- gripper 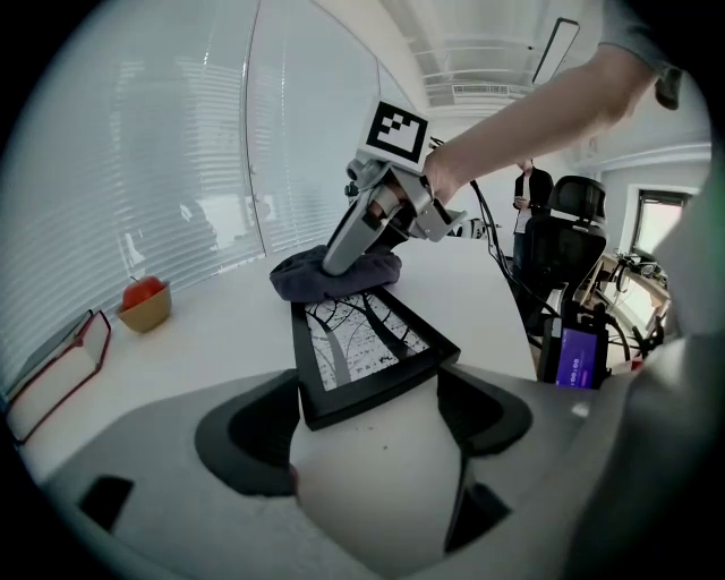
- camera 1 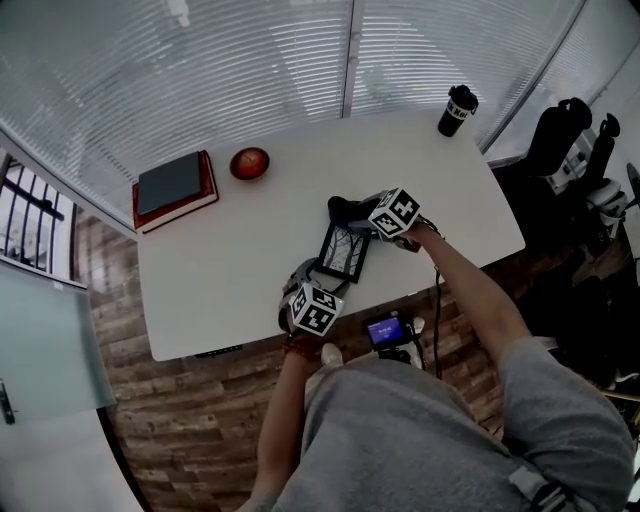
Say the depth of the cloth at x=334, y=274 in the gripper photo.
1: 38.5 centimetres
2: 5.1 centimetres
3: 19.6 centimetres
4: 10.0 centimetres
3
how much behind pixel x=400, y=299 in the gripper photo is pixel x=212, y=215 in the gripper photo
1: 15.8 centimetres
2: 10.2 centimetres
1
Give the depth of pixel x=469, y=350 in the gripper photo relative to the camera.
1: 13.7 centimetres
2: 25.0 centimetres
1
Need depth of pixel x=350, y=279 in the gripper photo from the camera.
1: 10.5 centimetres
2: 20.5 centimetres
2
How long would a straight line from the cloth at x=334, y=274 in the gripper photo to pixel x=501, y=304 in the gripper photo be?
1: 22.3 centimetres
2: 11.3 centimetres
1
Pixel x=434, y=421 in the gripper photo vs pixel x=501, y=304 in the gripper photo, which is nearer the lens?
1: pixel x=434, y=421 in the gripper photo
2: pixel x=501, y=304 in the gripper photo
1
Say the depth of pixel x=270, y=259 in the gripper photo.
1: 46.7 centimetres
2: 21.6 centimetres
1
